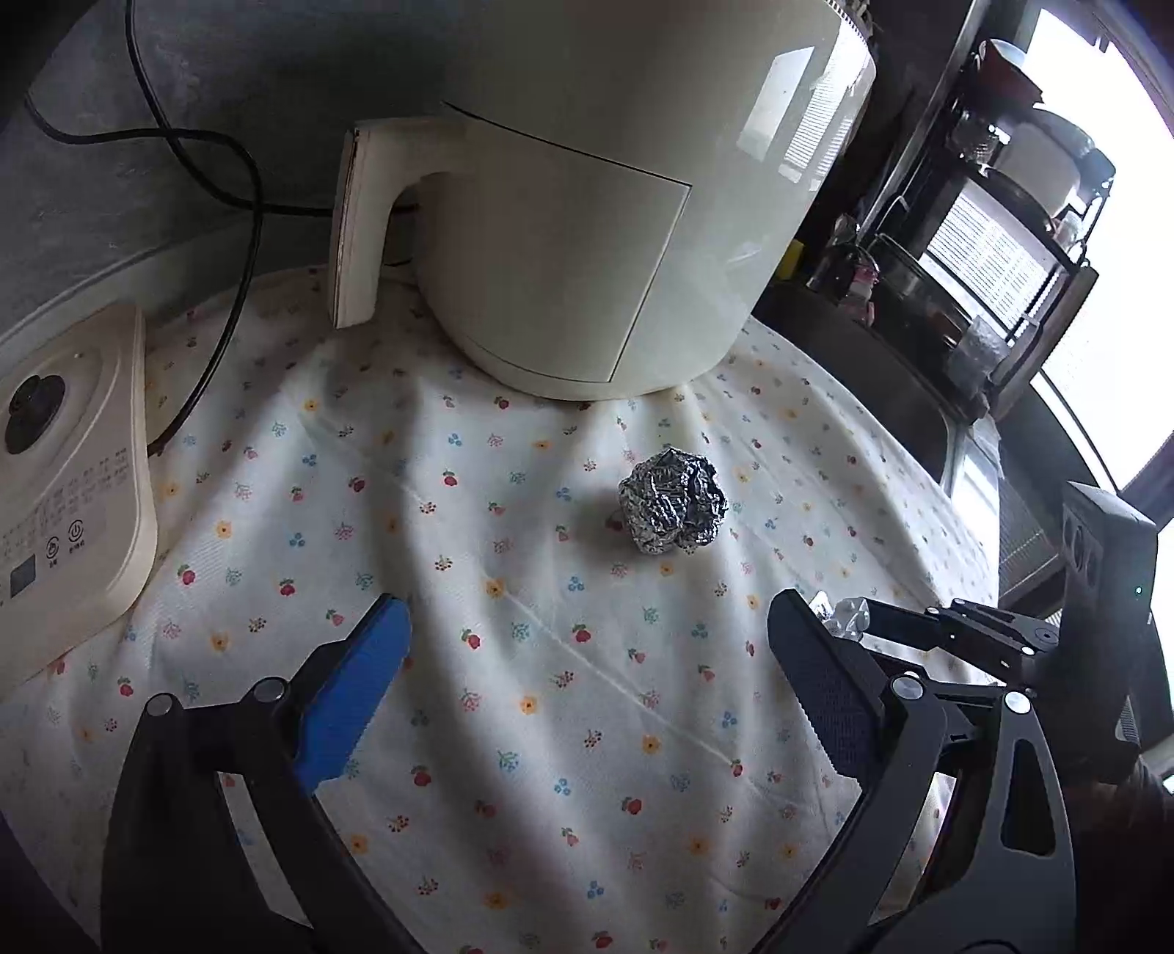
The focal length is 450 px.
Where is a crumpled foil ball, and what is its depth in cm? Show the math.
Pixel: (672, 511)
Opposite edges: (624, 518), (718, 484)
Apparent size = √((718 - 624)² + (518 - 484)²) = 100 px
Real size ≈ 4.4 cm
Distance = focal length · real size / apparent size = 450 · 4.4 / 100 = 19.8 cm
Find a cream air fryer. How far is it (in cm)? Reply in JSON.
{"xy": [587, 219], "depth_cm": 15.8}
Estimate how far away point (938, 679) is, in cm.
19.6
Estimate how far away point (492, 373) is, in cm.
22.7
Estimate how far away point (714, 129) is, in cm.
13.1
